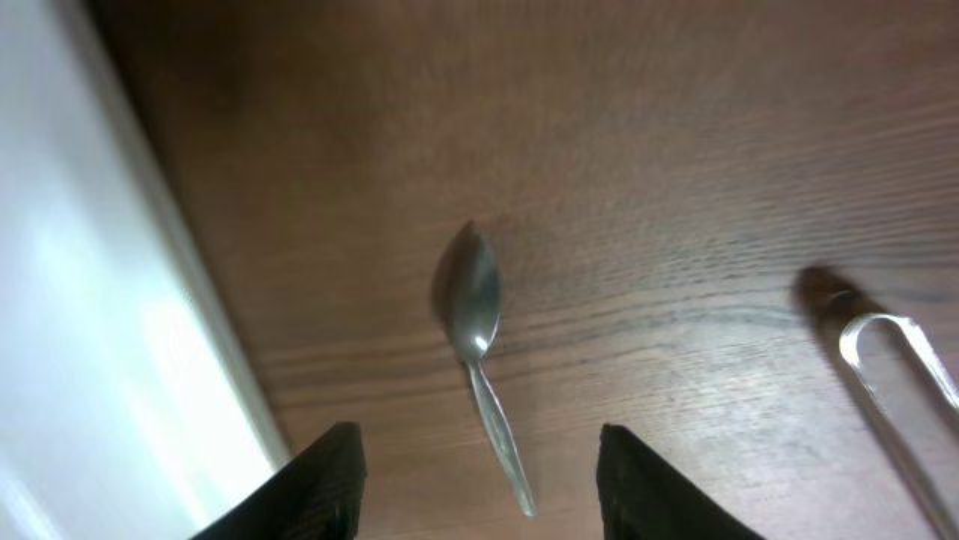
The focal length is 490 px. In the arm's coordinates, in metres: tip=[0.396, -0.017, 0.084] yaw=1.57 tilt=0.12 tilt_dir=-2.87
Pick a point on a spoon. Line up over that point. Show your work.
Spoon: at (468, 302)
Going straight down, the gripper lands at: (484, 283)
Gap right in the picture ≈ -0.006 m
Gap up in the picture ≈ -0.008 m
Picture right, in the arm's axes = (cos(yaw), sin(yaw)) = (cos(1.57), sin(1.57)) = (0.001, 1.000)
Picture up, in the arm's axes = (-sin(yaw), cos(yaw)) = (-1.000, 0.001)
Move = gap right × picture right + gap up × picture up = -0.006 × (0.001, 1.000) + (-0.008) × (-1.000, 0.001) = (0.008, -0.006) m
Target = tip + move = (0.396, -0.017) + (0.008, -0.006) = (0.404, -0.023) m
Distance to move = √(0.008² + (-0.006)²) = 0.010 m
Lined up already (within 0.02 m)? 0.010 < 0.02, so yes
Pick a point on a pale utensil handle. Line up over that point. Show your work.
Pale utensil handle: at (490, 411)
Going straight down, the gripper lands at: (484, 283)
Gap right in the picture ≈ 0.003 m
Gap up in the picture ≈ -0.057 m
Picture right, in the arm's axes = (cos(yaw), sin(yaw)) = (cos(1.57), sin(1.57)) = (0.001, 1.000)
Picture up, in the arm's axes = (-sin(yaw), cos(yaw)) = (-1.000, 0.001)
Move = gap right × picture right + gap up × picture up = 0.003 × (0.001, 1.000) + (-0.057) × (-1.000, 0.001) = (0.057, 0.003) m
Target = tip + move = (0.396, -0.017) + (0.057, 0.003) = (0.453, -0.014) m
Distance to move = √(0.057² + 0.003²) = 0.057 m
Lined up already (within 0.02 m)? 0.057 ≥ 0.02, so no
